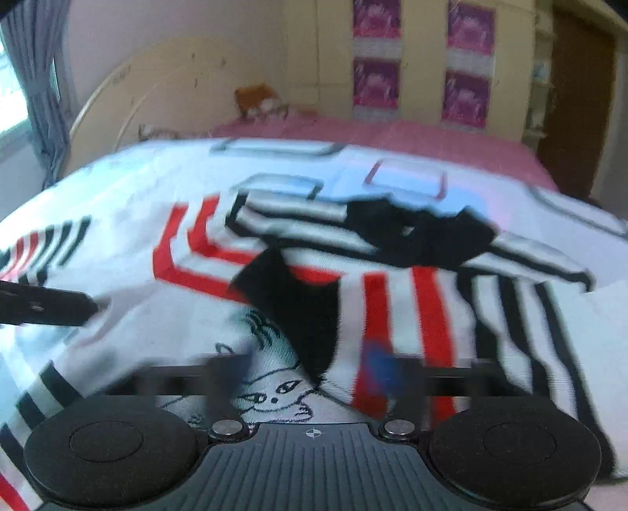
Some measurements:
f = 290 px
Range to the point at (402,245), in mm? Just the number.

242

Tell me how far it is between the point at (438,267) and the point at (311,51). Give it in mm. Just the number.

2527

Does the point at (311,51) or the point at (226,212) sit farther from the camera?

point at (311,51)

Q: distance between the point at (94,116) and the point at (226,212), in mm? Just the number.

1098

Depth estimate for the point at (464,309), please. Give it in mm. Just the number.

185

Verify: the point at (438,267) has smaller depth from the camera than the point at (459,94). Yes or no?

yes

